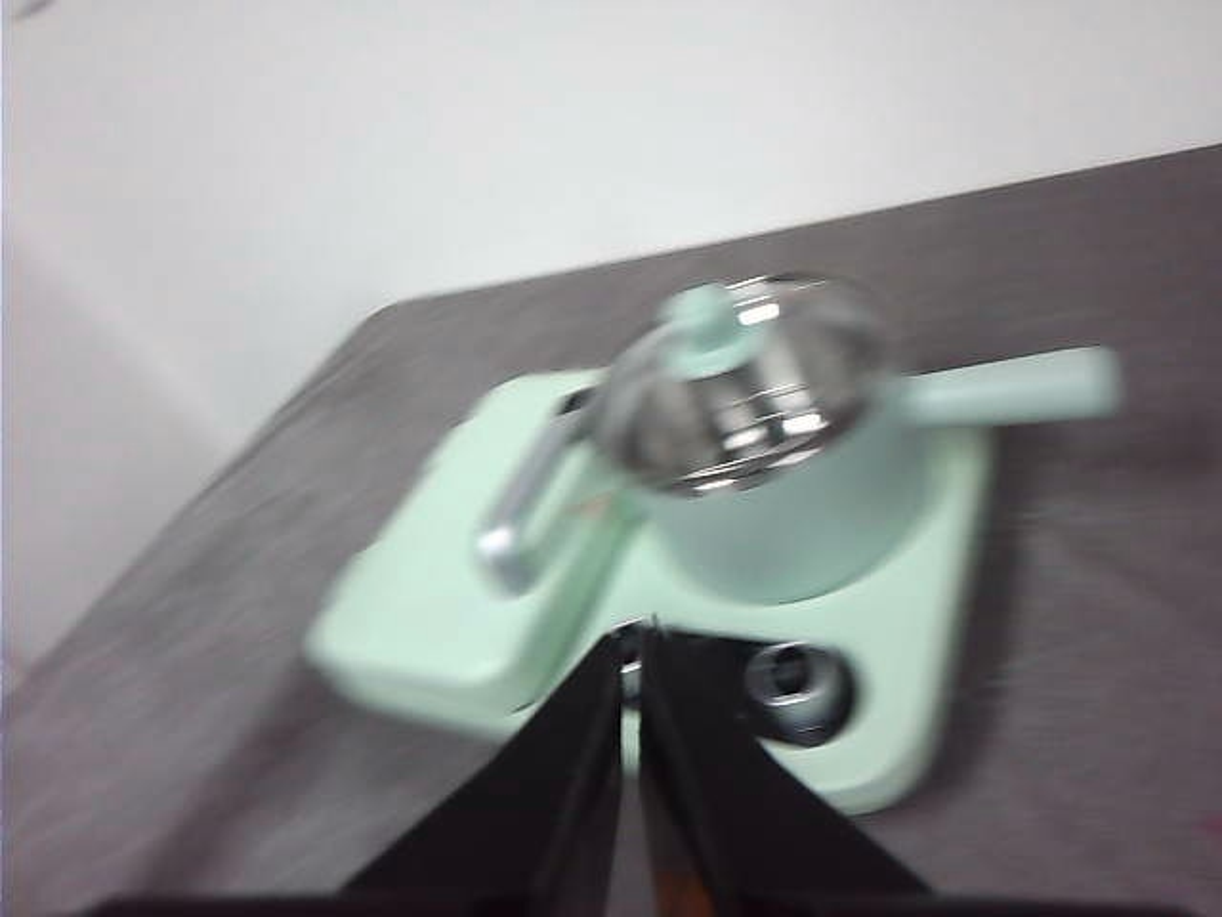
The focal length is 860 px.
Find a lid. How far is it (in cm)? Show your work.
Pixel: (753, 371)
Endpoints: (593, 407), (889, 361)
Span in the image = √((889 − 593)² + (407 − 361)²) = 300 px
Physical span ≈ 15.4 cm
Depth = focal length × physical span ÷ span in the image = 860 × 15.4 ÷ 300 = 44.1 cm
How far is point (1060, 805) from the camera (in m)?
0.354
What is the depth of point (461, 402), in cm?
84.6
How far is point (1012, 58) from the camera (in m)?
0.656
